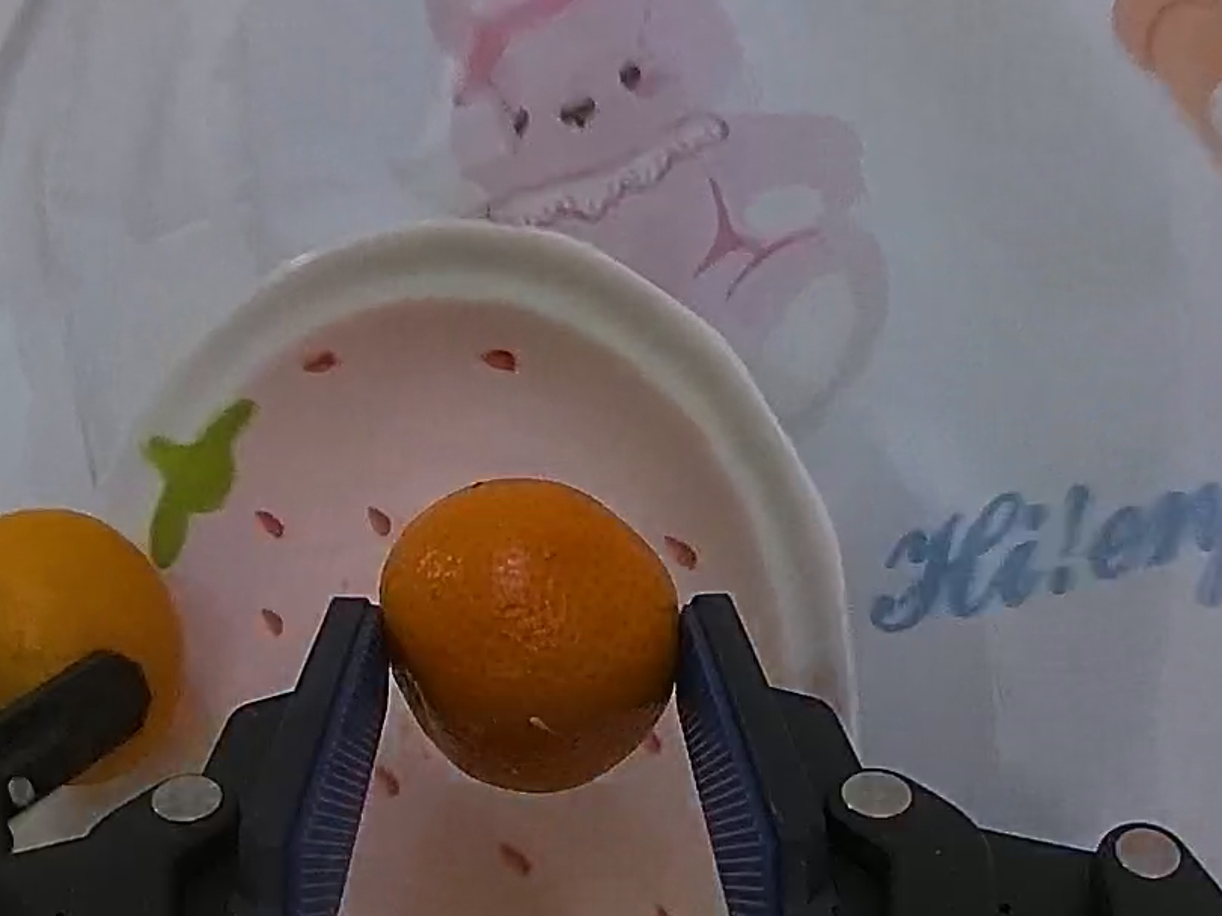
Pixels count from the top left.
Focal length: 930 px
Q: Would the pink rabbit take up more of the picture if it were relocated to the orange at (531, 612)'s position?
A: Yes
Q: Using screen coordinates where y increases downward, is the dy needed to move a cursor from the orange at (531, 612) to the pink rabbit positive or negative?
A: Negative
Q: Would the pink rabbit need a longer hook than the orange at (531, 612) to pull it in to the camera?
A: Yes
